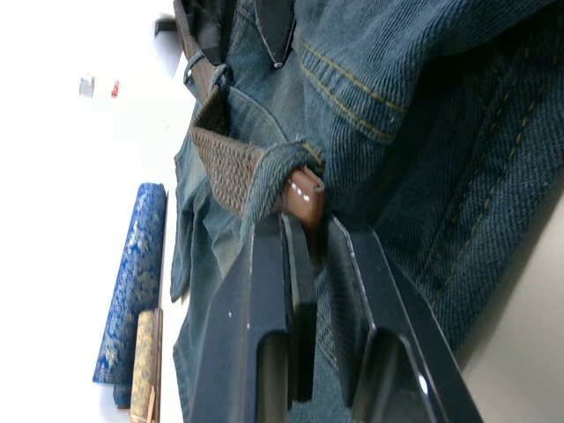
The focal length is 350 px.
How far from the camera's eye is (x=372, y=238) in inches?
2.98

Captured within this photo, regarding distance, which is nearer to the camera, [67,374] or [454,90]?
[454,90]

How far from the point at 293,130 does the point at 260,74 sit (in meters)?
0.070

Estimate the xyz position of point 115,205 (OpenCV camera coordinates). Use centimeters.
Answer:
(-33.8, -1.1, 70.9)

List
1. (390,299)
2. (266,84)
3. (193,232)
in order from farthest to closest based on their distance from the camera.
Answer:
(193,232), (266,84), (390,299)

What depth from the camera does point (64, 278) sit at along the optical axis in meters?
0.620

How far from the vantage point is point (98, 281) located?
25.11 inches

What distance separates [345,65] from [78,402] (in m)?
0.668

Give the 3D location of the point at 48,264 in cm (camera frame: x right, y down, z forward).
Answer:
(-41.9, 9.7, 61.9)

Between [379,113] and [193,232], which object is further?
[193,232]

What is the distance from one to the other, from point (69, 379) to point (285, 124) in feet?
2.003

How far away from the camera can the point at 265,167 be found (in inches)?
4.00

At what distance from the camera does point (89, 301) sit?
0.618 metres

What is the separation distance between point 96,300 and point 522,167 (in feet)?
2.262

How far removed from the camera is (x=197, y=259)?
1.175 feet

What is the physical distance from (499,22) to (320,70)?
4.9cm

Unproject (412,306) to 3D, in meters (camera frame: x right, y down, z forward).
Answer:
(0.024, 0.017, 0.063)

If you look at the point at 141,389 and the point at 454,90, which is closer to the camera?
the point at 454,90

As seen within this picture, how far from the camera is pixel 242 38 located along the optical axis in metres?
0.222

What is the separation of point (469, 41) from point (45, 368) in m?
0.701

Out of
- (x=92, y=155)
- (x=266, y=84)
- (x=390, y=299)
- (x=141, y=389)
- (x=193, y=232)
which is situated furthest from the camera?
(x=92, y=155)

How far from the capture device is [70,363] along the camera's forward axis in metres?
0.569

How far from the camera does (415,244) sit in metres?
0.103
